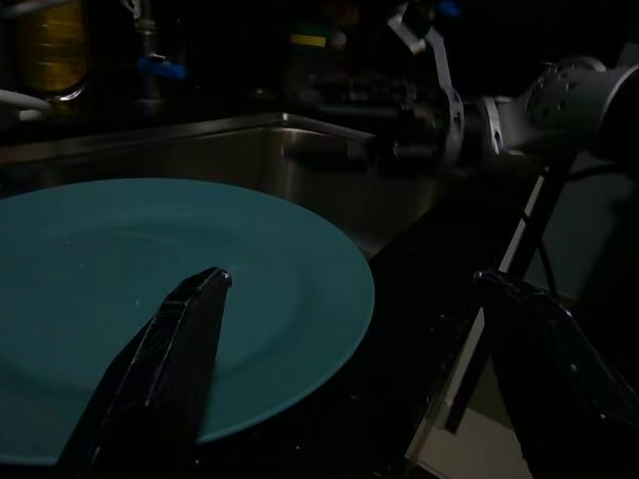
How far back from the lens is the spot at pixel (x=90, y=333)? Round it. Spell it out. sixteen centimetres
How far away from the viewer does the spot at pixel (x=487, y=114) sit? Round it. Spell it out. thirty-two centimetres
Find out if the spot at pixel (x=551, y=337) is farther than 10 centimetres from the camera no
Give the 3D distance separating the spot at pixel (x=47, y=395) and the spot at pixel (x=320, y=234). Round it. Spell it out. fourteen centimetres
